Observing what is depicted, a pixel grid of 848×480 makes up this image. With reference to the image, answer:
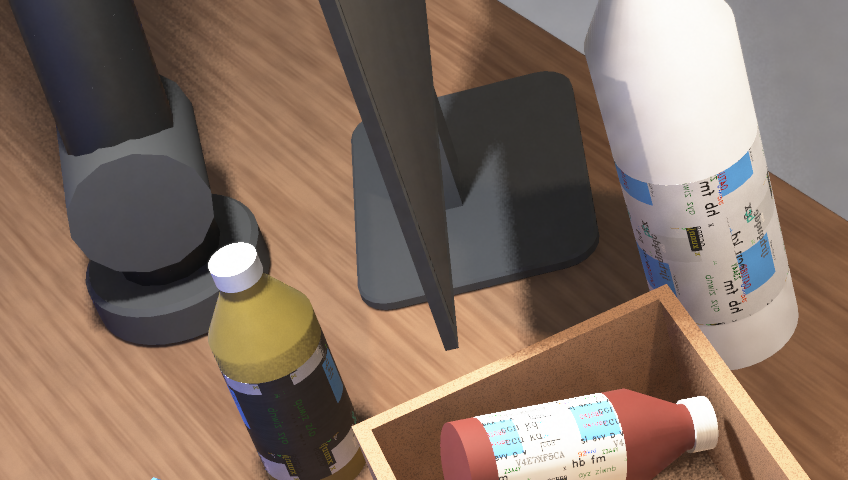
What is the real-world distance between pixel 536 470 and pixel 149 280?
457 millimetres

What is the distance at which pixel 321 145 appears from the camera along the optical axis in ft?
5.55

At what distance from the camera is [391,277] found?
153.7 centimetres

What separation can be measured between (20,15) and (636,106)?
41.5 centimetres

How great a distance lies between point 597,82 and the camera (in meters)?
1.28

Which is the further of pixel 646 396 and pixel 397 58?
pixel 397 58

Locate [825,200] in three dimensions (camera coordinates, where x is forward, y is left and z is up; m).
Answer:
(2.891, -0.519, 0.051)

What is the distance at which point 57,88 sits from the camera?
4.780 ft

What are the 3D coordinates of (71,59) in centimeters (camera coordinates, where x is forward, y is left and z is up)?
(143.6, 22.6, 11.6)

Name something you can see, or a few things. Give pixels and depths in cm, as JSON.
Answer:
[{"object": "bottle", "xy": [579, 439], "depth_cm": 119.5}]

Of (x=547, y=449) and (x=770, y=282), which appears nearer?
(x=547, y=449)

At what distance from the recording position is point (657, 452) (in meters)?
1.21

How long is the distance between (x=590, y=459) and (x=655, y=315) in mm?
129

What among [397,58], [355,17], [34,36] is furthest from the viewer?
[34,36]

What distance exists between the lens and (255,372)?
1340mm

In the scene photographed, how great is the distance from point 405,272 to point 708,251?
10.78 inches

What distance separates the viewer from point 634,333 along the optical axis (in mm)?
1294

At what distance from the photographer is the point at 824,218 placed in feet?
4.86
